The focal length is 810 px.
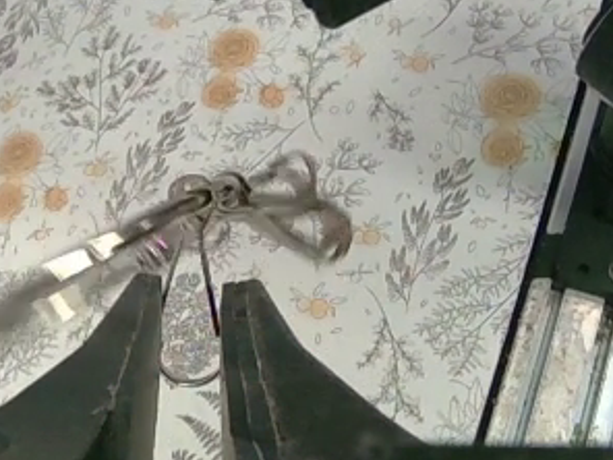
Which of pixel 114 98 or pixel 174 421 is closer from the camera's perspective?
pixel 174 421

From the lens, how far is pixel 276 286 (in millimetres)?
515

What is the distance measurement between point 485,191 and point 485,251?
0.04m

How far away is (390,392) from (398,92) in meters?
0.21

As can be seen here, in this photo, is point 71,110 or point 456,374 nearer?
point 456,374

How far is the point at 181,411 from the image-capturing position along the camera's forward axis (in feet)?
1.60

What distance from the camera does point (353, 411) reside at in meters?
0.09

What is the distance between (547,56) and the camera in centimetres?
56.7

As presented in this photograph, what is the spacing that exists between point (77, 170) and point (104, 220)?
50mm

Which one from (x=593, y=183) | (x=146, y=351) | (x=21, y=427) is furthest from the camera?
(x=593, y=183)

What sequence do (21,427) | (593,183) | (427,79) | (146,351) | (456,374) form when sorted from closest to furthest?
(21,427)
(146,351)
(456,374)
(593,183)
(427,79)

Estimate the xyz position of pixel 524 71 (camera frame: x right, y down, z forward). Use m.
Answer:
(0.147, -0.108, 0.564)

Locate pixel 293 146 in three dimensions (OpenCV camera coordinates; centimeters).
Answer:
(-1.1, -5.8, 56.1)

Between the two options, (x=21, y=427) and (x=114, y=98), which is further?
(x=114, y=98)

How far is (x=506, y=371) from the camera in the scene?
0.48m

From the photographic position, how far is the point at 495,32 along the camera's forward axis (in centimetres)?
58.1

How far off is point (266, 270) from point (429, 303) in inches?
4.08

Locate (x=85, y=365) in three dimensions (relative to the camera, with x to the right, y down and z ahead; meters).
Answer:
(-0.027, 0.016, 0.096)

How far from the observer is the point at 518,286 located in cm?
49.8

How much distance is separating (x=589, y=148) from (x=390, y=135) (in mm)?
123

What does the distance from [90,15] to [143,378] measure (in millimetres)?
598

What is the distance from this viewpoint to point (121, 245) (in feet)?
1.75

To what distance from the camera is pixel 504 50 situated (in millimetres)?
573
